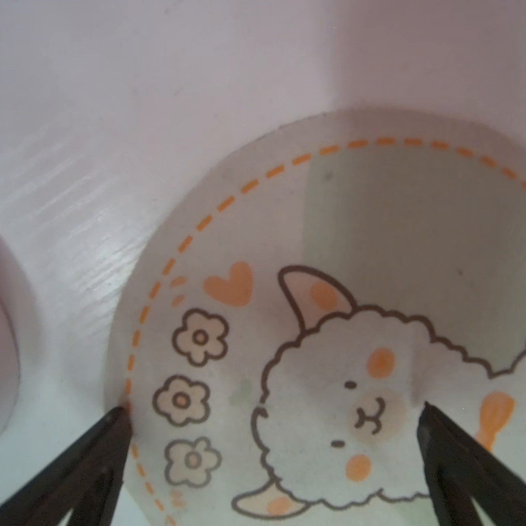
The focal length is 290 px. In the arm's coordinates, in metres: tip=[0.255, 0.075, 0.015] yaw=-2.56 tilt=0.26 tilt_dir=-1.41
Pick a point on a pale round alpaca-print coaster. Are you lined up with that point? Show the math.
Pale round alpaca-print coaster: at (375, 269)
Going straight down, the gripper lands at: (267, 417)
Error right in the picture ≈ 0.034 m
Error up in the picture ≈ 0.047 m
Picture right, in the arm's axes = (cos(yaw), sin(yaw)) = (cos(-2.56), sin(-2.56)) = (-0.836, -0.549)
Picture up, in the arm's axes = (-sin(yaw), cos(yaw)) = (0.549, -0.836)
Move = error right · picture right + error up · picture up = 0.034 · (-0.836, -0.549) + 0.047 · (0.549, -0.836) = (-0.003, -0.058) m
Goal = tip + move = (0.255, 0.075) + (-0.003, -0.058) = (0.252, 0.017) m
Length of the move = √((-0.003)² + (-0.058)²) = 0.058 m
Lined up (within 0.02 m)? 0.058 ≥ 0.02, so no
